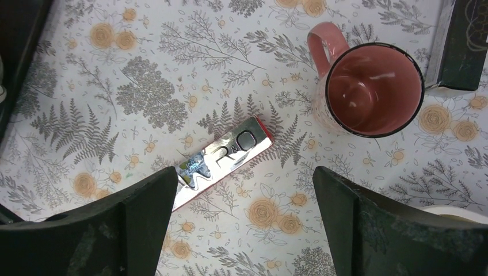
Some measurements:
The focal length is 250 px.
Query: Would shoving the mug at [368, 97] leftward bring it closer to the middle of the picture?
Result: yes
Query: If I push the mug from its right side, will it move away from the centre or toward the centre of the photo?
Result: toward the centre
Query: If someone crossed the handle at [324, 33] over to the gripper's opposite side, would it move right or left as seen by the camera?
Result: left
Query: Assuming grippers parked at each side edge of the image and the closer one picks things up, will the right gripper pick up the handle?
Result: yes
